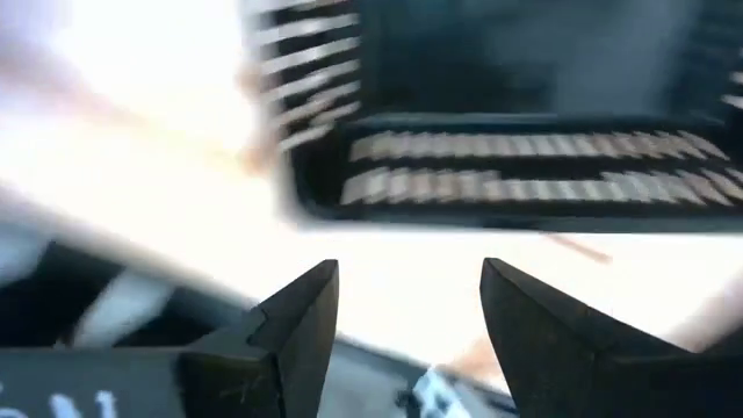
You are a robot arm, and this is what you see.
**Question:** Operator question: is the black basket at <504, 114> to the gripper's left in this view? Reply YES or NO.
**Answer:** NO

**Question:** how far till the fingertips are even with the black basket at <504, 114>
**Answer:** About 2.2 in

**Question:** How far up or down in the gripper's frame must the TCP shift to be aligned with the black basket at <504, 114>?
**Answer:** Up: 1.6 in

